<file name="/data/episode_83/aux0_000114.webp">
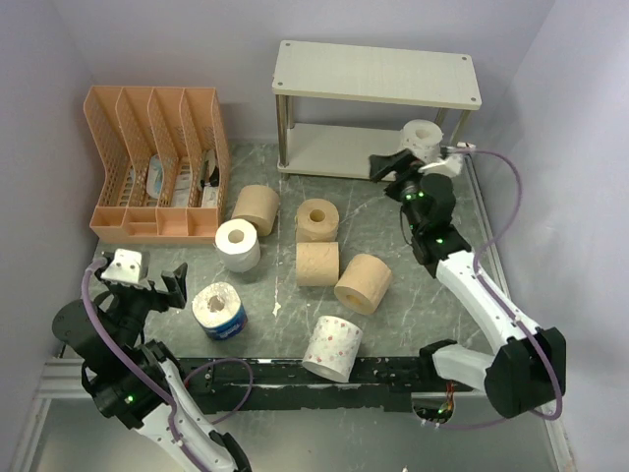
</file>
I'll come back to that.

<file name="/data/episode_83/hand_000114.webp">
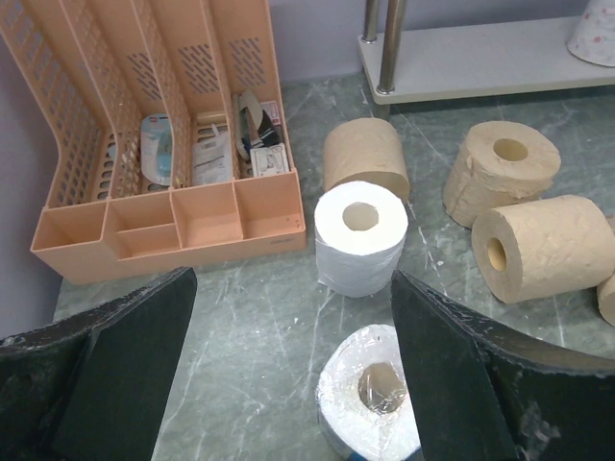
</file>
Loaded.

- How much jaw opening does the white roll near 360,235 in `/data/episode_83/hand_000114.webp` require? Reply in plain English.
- To grasp the white roll near 360,235 in `/data/episode_83/hand_000114.webp`, the gripper must open about 9.8 cm.
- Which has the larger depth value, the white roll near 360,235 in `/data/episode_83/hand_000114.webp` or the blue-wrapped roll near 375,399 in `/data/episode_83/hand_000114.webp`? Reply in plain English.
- Of the white roll near 360,235 in `/data/episode_83/hand_000114.webp` and the blue-wrapped roll near 375,399 in `/data/episode_83/hand_000114.webp`, the more remote from the camera is the white roll.
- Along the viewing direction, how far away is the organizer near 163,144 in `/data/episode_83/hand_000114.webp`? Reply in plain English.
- Looking through the camera, the organizer near 163,144 in `/data/episode_83/hand_000114.webp` is about 61.4 cm away.
